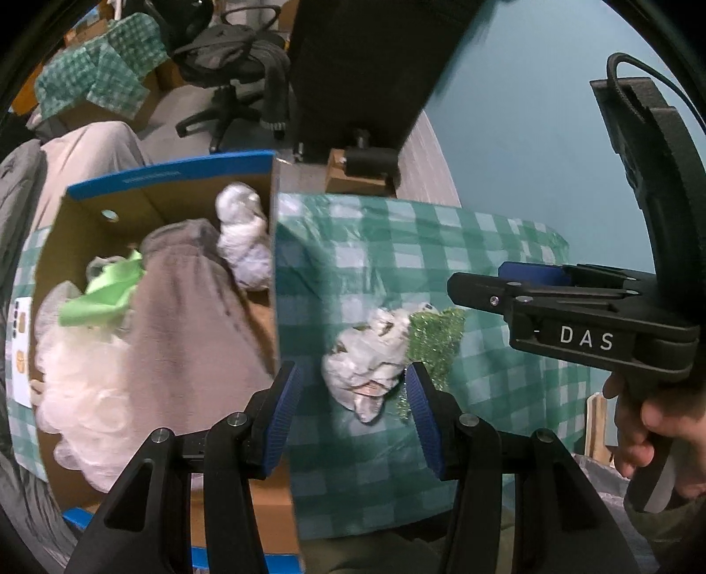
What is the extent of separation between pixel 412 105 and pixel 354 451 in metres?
1.057

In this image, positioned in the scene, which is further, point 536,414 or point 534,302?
point 536,414

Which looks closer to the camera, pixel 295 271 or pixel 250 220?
pixel 250 220

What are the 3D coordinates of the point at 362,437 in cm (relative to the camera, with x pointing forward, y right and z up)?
(23.7, 1.2, -13.5)

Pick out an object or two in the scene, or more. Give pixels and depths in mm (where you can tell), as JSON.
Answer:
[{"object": "crumpled white cloth", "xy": [366, 358], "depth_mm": 220}, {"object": "dark cabinet", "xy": [366, 66], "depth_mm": 634}, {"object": "grey-brown cloth", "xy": [190, 309], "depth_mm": 165}, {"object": "lime cloth", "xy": [105, 291]}, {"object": "white phone", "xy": [19, 348]}, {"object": "green checked tablecloth", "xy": [441, 247], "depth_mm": 315}]

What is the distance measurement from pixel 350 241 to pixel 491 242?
0.202 metres

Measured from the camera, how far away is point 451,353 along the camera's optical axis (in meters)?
0.249

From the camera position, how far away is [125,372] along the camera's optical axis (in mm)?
120

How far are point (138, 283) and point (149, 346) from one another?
5.9cm

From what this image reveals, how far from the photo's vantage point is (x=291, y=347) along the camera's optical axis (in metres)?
0.247

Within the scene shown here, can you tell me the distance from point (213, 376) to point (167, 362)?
0.031m

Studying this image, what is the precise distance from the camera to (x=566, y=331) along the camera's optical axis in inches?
2.62

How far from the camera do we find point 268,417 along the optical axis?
0.078 m

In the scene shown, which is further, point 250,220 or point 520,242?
point 520,242

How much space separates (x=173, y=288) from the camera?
165mm

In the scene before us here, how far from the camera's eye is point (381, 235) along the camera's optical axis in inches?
11.79

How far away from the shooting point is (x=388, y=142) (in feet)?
3.317

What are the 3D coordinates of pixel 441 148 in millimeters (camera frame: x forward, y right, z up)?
(772, 300, 498)
